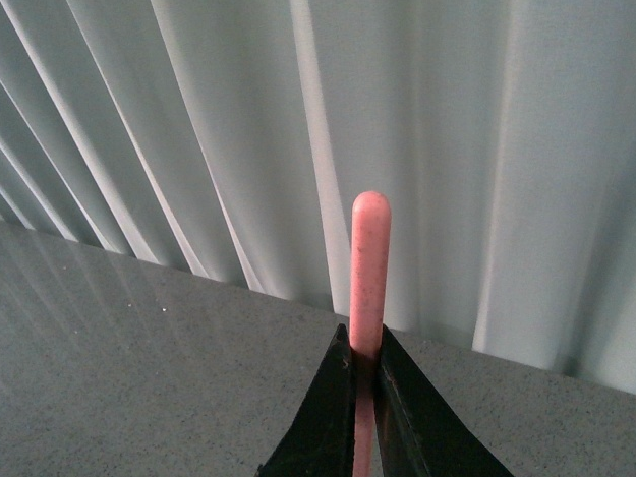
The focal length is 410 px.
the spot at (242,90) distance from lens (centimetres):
43
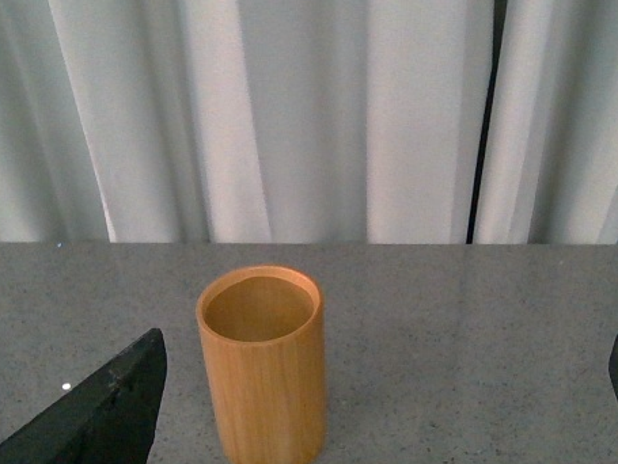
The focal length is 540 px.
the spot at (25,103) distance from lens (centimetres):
63
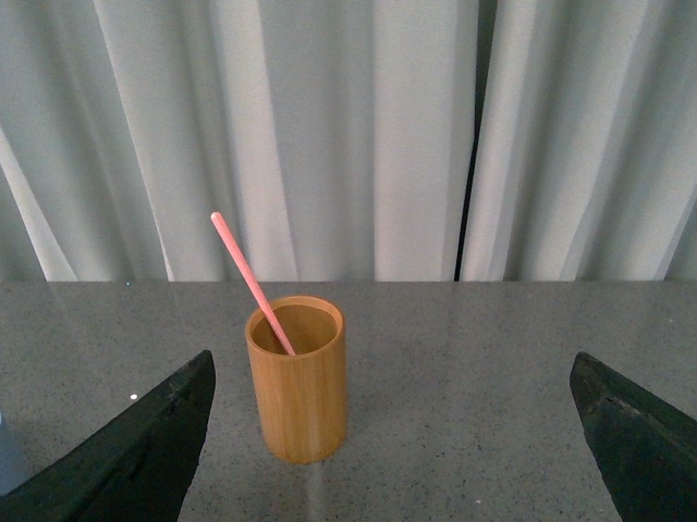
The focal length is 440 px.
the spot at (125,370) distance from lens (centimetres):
49
